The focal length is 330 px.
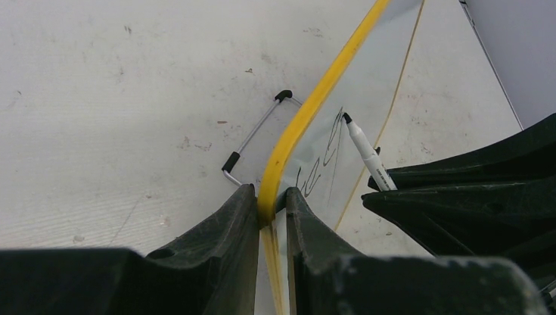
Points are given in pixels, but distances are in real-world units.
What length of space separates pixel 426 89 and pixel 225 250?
0.637 meters

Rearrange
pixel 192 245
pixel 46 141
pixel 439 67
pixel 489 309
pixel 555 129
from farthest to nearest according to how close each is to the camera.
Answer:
pixel 439 67
pixel 46 141
pixel 555 129
pixel 192 245
pixel 489 309

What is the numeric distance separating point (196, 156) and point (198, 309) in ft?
1.081

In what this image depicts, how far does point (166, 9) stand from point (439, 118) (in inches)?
19.59

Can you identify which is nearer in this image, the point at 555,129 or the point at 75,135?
the point at 555,129

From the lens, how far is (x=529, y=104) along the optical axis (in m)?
0.787

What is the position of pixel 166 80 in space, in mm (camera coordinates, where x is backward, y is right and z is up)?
(-389, -132, 91)

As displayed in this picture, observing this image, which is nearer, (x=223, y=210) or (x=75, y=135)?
(x=223, y=210)

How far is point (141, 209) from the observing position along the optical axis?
0.331m

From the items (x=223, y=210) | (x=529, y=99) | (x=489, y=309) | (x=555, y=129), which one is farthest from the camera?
(x=529, y=99)

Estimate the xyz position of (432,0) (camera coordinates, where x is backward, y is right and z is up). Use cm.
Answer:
(-75.4, 36.2, 36.8)

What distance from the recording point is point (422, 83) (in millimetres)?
621

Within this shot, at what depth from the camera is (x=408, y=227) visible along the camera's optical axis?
0.227 metres

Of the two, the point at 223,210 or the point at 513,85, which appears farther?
the point at 513,85

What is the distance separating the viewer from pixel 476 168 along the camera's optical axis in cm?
20.1

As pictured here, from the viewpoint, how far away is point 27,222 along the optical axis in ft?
0.940

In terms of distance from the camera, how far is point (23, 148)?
0.303 metres

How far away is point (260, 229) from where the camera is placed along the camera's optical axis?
0.138m

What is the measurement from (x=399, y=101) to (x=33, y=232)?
0.538m

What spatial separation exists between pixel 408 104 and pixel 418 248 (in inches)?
9.92

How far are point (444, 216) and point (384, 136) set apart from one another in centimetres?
33.6

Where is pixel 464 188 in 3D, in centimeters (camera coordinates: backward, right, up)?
(-19.3, 11.2, -1.9)

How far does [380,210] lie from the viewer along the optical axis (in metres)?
0.227
